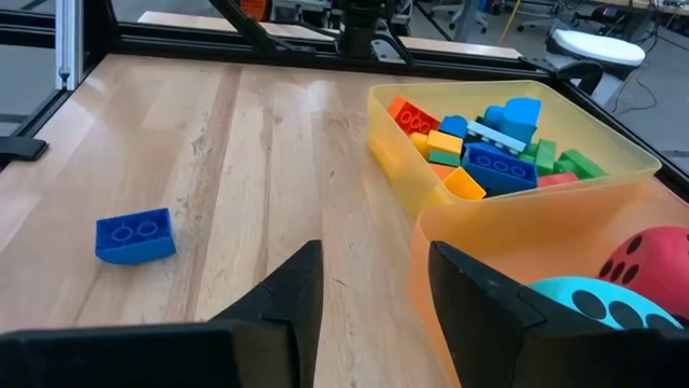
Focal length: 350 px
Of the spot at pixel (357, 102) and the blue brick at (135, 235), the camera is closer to the blue brick at (135, 235).
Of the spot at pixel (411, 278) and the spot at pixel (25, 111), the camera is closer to the spot at pixel (411, 278).
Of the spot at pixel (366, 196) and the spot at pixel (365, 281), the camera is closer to the spot at pixel (365, 281).
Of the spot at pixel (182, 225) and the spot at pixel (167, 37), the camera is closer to the spot at pixel (182, 225).
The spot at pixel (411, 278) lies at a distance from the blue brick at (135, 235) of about 0.20 m.
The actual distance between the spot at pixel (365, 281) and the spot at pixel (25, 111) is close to 0.41 m.
